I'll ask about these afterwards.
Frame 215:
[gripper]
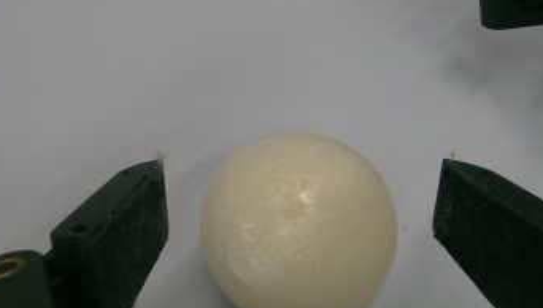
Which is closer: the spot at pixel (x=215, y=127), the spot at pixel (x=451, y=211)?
The spot at pixel (x=451, y=211)
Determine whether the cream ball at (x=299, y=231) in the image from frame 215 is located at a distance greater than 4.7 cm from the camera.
Yes
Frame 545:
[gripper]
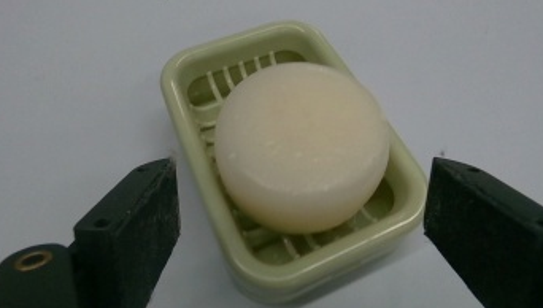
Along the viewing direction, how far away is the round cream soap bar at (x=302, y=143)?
Approx. 12.8 cm
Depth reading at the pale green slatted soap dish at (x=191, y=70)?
Approx. 17.1 cm
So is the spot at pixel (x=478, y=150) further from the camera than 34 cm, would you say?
No
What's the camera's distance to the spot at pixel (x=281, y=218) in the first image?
Approx. 10.8 cm
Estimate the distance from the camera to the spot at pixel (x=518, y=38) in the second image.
Approx. 22.0 cm
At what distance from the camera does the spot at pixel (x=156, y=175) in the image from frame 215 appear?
Approx. 9.1 cm
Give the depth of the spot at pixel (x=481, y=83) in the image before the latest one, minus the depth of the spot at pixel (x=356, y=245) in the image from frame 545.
7.2 cm
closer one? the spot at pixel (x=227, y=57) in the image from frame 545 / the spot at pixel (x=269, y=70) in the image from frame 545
The spot at pixel (x=269, y=70) in the image from frame 545
